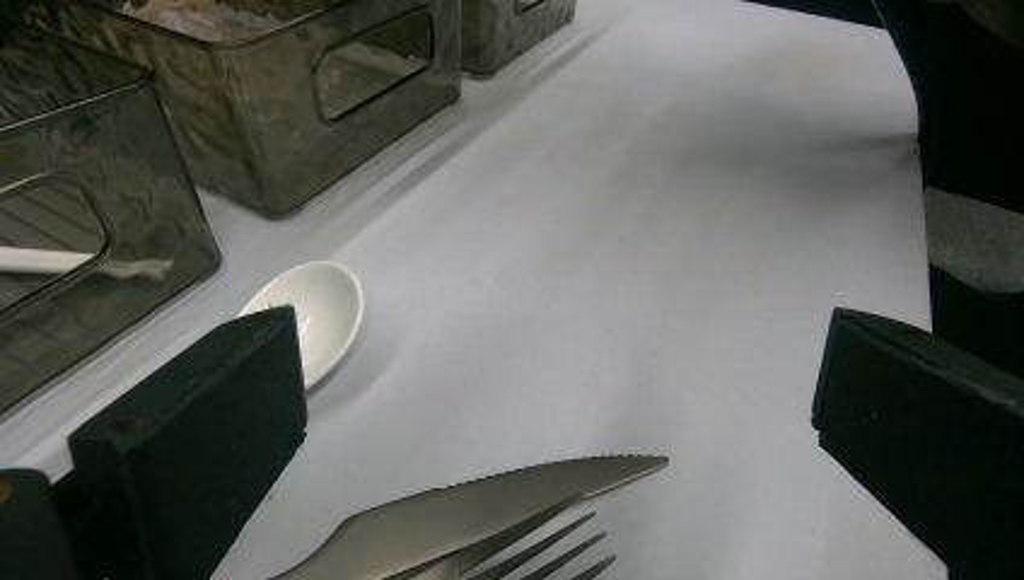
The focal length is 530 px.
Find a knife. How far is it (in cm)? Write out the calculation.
Pixel: (404, 535)
Edges: (460, 484), (478, 539)
Size in pixels = sqrt((478 - 460)^2 + (539 - 484)^2) = 58 px
Physical size ≈ 1.6 cm
Depth = focal length * physical size / size in pixels = 530 * 1.6 / 58 = 14.6 cm
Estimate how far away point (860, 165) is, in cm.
30.2
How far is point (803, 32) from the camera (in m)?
0.446
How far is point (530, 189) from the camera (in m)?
0.263
